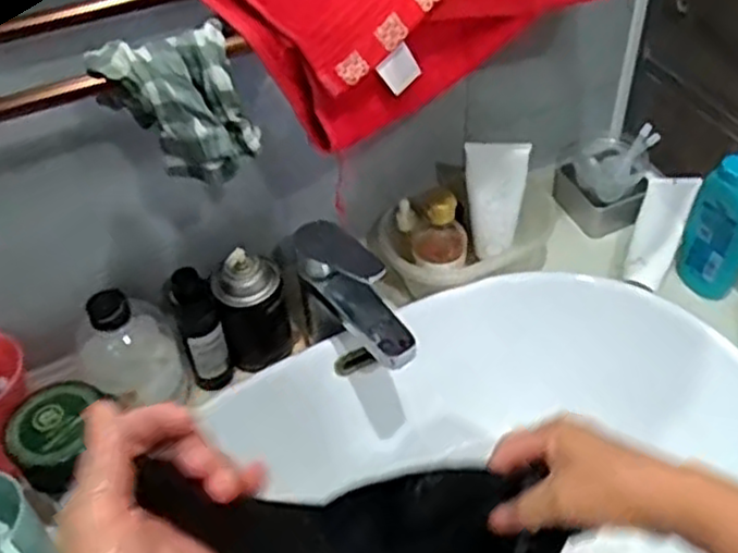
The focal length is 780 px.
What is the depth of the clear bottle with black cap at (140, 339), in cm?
66.5
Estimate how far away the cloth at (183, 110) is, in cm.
48.9
